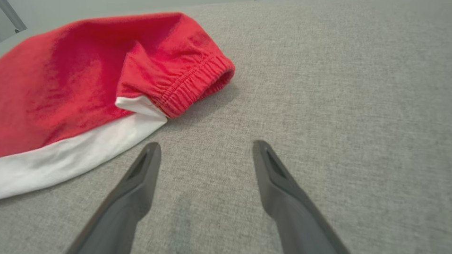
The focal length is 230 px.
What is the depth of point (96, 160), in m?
0.155
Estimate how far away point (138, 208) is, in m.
0.081
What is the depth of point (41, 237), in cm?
13.8
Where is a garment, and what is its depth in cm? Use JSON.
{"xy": [86, 87], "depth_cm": 15.1}
